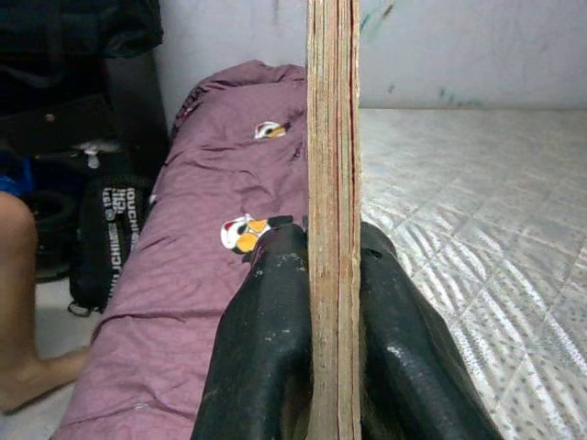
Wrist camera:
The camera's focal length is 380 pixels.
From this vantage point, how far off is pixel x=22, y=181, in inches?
40.7 inches

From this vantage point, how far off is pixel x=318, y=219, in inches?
2.7 inches

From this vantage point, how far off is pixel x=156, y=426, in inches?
15.8 inches

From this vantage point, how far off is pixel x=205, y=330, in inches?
20.0 inches

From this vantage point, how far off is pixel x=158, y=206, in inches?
30.2 inches

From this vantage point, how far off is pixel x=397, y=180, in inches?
34.8 inches

